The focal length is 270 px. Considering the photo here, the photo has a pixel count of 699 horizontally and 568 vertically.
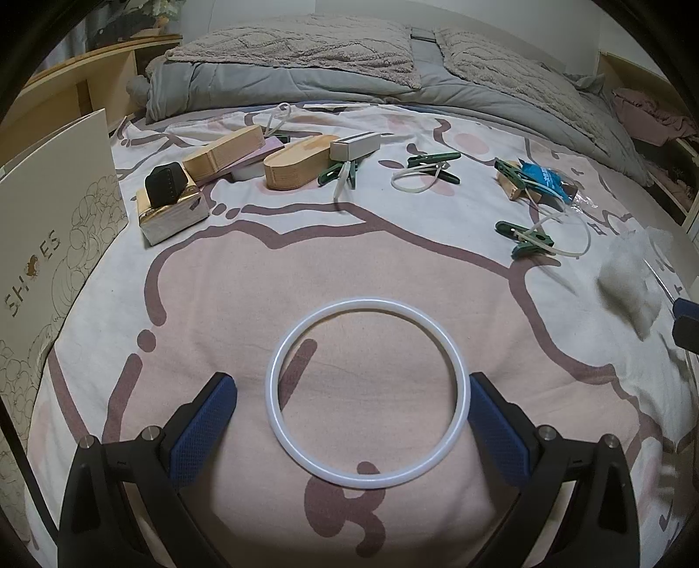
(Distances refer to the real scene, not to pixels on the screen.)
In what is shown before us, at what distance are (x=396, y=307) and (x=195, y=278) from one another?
0.369 feet

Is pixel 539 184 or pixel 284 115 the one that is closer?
pixel 539 184

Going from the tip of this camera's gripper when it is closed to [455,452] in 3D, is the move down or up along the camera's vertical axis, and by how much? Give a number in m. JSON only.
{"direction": "down", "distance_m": 0.023}

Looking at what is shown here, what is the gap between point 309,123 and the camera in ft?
0.96

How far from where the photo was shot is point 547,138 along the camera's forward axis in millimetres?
544

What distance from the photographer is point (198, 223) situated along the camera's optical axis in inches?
6.88

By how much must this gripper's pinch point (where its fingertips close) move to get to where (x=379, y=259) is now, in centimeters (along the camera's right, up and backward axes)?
(1.8, 5.7, -1.8)

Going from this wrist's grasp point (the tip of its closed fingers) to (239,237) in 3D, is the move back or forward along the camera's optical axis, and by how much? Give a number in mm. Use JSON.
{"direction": "forward", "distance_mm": 29}

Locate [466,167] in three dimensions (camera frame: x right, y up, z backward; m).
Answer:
(0.133, 0.147, -0.252)

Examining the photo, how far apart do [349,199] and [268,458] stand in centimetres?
17.4

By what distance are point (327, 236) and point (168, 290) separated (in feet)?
0.33

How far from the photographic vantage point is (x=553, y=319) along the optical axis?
125 mm

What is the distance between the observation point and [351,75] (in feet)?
1.61

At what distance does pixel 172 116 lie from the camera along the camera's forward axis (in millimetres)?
474

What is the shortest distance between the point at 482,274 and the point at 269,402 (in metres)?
0.13

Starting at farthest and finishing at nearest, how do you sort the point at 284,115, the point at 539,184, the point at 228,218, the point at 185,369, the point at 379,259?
the point at 284,115, the point at 539,184, the point at 228,218, the point at 379,259, the point at 185,369

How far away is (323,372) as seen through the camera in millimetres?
106

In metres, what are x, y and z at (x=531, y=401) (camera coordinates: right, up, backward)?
(0.084, -0.046, -0.094)

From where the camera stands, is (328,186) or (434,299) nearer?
(434,299)

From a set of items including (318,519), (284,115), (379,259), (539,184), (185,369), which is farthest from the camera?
(284,115)

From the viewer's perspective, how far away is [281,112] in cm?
30.3

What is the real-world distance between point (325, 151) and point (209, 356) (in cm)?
19.7

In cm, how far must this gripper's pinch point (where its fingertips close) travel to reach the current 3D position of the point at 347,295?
3.7

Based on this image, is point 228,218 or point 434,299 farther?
point 228,218

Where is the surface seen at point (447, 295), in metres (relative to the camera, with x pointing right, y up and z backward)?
(0.052, 0.002, -0.133)

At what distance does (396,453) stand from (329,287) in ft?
0.27

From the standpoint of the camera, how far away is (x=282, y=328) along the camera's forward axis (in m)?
0.12
